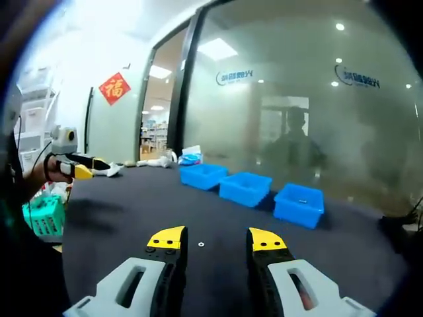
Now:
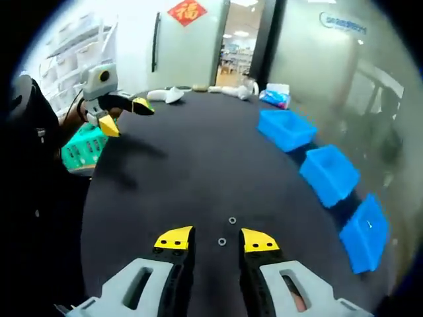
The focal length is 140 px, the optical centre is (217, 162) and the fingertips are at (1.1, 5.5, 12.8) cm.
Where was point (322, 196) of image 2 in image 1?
[245, 202]
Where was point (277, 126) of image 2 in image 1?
[196, 174]
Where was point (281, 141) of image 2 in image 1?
[201, 184]
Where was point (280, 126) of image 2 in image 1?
[198, 173]
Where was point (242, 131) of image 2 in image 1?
[170, 186]
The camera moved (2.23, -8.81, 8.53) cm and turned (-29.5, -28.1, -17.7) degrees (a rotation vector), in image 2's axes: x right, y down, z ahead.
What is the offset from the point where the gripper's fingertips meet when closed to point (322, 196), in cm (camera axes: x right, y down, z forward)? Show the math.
Same point in image 1: (245, 202)
Lens distortion: too large to triangulate
Depth by eye ≈ 21.0 cm
Right of the camera ≈ 20.4 cm
Down from the camera ≈ 6.6 cm
Offset = (right, down, depth) − fingertips = (20.4, 6.6, 21.0) − (1.1, 5.5, 12.8) = (19.3, 1.1, 8.2) cm
Between the fingers? no
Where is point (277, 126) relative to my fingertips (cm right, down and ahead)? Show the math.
Same point in image 1: (196, 174)
Lens distortion: too large to triangulate
Depth by eye ≈ 30.0 cm
Right of the camera ≈ 14.1 cm
Down from the camera ≈ -8.5 cm
Offset = (right, down, depth) − fingertips = (14.1, -8.5, 30.0) − (1.1, 5.5, 12.8) = (13.0, -14.0, 17.2) cm
Between the fingers? no
